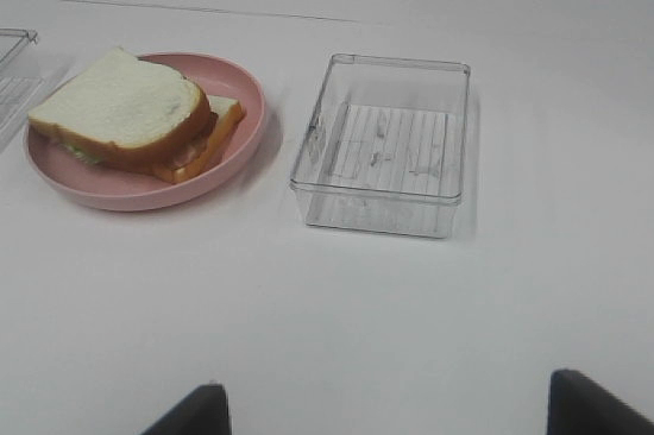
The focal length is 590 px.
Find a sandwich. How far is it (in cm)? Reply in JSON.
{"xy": [131, 115], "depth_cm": 49.0}
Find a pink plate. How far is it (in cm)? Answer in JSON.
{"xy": [96, 187], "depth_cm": 49.9}
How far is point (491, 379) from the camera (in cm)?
39.1
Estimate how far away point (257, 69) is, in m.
0.627
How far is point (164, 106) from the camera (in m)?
0.495
